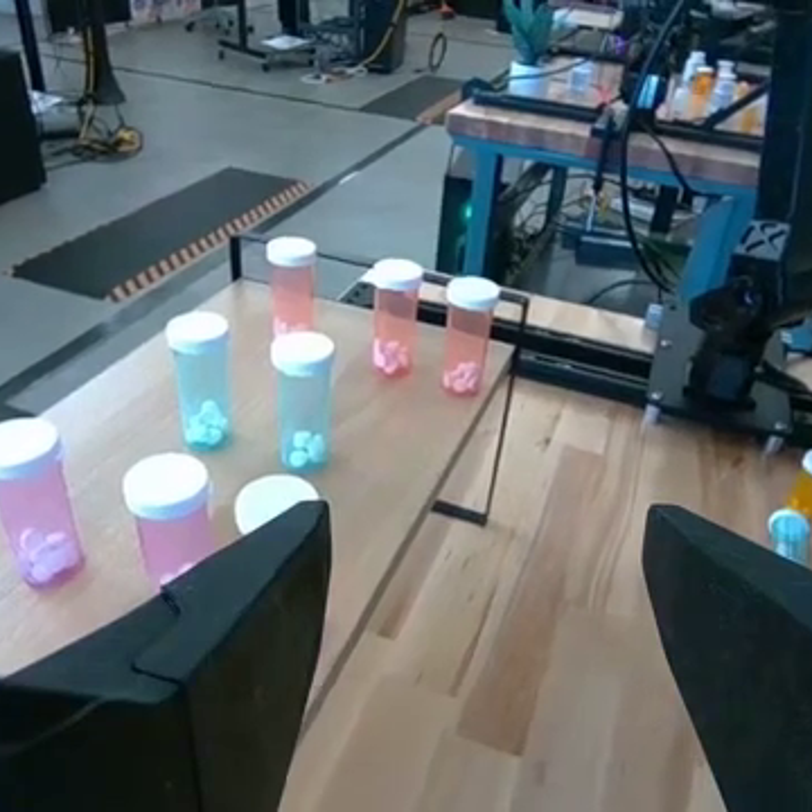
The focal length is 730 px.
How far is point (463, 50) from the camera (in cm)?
589.8
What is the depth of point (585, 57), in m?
1.823
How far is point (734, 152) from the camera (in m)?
1.538
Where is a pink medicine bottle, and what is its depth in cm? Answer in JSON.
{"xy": [472, 294], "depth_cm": 37.7}
